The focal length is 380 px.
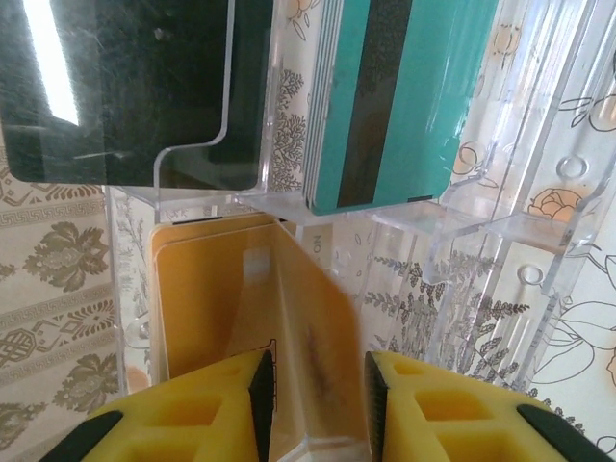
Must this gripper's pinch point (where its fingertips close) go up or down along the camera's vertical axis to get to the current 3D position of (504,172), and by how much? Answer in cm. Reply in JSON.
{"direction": "up", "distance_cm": 5.4}

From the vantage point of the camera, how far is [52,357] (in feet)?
1.180

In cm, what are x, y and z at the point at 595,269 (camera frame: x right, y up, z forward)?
(8.8, -1.2, 11.5)

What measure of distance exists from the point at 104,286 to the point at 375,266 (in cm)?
33.2

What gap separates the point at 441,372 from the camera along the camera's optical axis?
7.7cm

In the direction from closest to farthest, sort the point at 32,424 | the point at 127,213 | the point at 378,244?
1. the point at 378,244
2. the point at 127,213
3. the point at 32,424

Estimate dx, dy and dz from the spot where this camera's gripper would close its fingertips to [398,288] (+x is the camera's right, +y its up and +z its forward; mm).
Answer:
(36, 10, 67)

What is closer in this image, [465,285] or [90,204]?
[465,285]

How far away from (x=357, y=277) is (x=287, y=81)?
0.320ft

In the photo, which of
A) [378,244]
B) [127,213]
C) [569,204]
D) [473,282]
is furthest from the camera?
[127,213]

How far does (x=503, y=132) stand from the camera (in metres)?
0.123

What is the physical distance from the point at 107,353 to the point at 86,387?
0.123ft

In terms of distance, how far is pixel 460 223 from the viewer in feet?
0.455

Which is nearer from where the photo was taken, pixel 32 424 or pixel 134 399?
pixel 134 399

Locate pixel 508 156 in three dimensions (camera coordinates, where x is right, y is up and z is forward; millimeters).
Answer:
(66, 25, 124)

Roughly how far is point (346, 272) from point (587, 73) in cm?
11.4

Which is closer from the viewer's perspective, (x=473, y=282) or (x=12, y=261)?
(x=473, y=282)

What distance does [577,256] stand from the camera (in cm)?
11.7

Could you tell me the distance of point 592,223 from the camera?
4.45 inches

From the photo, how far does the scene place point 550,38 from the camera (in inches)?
4.35

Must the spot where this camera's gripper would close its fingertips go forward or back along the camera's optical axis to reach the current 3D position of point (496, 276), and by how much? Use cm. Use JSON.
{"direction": "forward", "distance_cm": 4.1}

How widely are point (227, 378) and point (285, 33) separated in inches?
6.06

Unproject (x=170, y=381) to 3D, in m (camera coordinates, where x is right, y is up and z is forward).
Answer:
(-0.028, -0.030, 0.075)

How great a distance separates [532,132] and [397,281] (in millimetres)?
75

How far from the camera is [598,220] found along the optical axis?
0.112 m

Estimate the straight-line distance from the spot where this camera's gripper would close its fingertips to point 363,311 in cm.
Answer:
8.4

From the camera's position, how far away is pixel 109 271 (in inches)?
15.29
